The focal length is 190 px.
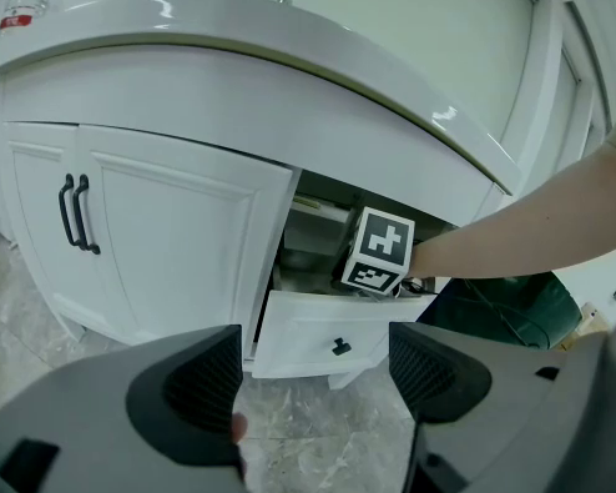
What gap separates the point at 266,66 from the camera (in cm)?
12.3

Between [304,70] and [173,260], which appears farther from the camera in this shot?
[173,260]

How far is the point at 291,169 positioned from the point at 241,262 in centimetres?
13.4

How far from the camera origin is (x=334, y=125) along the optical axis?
158 millimetres

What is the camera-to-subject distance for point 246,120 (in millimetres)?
150

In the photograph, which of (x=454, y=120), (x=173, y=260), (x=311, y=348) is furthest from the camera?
(x=311, y=348)

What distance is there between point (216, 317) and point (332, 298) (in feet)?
0.655

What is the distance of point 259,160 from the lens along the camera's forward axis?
0.174 meters

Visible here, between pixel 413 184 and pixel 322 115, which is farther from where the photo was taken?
pixel 413 184

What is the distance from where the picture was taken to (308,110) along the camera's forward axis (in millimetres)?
149

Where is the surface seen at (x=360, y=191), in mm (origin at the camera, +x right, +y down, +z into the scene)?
(64, -66, 215)

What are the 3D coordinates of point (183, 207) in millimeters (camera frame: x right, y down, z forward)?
(-142, -42, 194)

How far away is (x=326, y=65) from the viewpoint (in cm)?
11.7

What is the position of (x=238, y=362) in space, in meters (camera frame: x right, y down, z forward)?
(-0.035, 0.058, 0.086)

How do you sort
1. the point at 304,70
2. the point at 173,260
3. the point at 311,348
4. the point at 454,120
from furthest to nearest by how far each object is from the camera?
the point at 311,348
the point at 173,260
the point at 454,120
the point at 304,70

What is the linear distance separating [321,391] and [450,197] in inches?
25.11

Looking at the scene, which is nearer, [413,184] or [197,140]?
[197,140]

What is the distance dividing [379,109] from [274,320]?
10.79 inches

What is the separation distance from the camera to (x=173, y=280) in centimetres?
25.0

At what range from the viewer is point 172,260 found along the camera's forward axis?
0.231 m

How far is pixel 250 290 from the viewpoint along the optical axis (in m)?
0.266

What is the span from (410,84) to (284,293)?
269 mm

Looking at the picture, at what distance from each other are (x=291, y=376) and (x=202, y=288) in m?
0.233
